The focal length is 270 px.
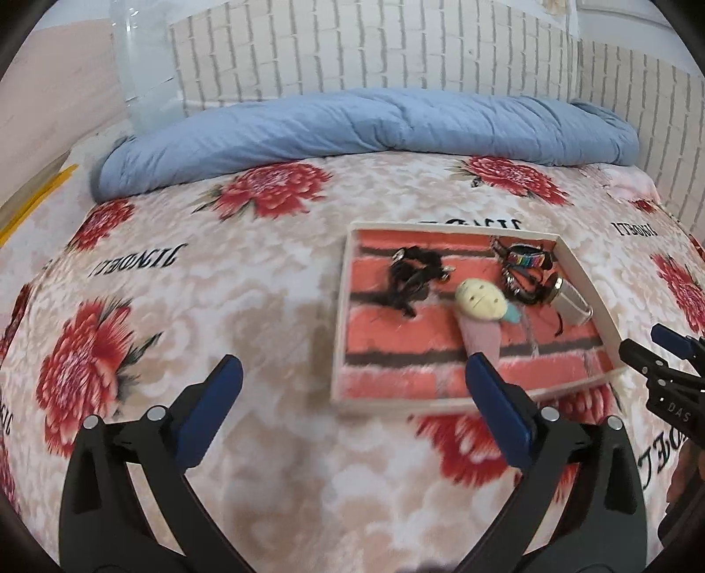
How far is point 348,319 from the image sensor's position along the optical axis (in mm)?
281

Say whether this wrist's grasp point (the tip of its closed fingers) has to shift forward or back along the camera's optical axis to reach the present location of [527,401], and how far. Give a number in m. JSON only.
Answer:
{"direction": "back", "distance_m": 0.059}

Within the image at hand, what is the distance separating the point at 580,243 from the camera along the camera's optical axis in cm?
35.2

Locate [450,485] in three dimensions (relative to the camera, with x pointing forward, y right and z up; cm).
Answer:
(16.0, 7.7, -16.2)

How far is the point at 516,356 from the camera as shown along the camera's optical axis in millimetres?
235

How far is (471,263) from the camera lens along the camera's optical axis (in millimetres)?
336

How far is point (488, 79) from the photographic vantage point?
0.808 meters

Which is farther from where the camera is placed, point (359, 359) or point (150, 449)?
point (359, 359)

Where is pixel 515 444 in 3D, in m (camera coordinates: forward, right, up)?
(0.062, 0.051, -0.051)

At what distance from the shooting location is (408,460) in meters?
0.180

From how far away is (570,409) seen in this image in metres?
0.187

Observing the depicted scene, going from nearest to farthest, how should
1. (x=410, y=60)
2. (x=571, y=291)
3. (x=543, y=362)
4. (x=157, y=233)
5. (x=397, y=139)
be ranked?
(x=543, y=362), (x=571, y=291), (x=157, y=233), (x=397, y=139), (x=410, y=60)

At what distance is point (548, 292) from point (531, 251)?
0.269ft

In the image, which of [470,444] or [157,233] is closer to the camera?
[470,444]

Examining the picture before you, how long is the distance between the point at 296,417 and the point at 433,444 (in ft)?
0.384

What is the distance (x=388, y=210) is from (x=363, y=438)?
34.7 cm

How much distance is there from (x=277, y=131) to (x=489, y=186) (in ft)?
1.678

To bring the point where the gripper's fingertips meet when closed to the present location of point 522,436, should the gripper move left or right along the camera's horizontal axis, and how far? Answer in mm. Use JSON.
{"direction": "right", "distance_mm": 51}

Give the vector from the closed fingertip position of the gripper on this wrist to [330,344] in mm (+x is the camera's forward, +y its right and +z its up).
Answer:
(133, -21, -28)

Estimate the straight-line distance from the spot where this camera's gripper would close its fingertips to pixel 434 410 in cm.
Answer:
10.5

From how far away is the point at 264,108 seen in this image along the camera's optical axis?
2.071 feet

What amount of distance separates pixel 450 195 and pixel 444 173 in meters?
0.118

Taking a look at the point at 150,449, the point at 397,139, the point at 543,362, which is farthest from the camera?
the point at 397,139

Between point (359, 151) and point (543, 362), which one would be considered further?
point (359, 151)

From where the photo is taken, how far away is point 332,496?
0.527 ft

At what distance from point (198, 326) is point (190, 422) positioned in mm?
250

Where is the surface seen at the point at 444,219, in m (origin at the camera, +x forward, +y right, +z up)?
(0.410, 0.146, 0.098)
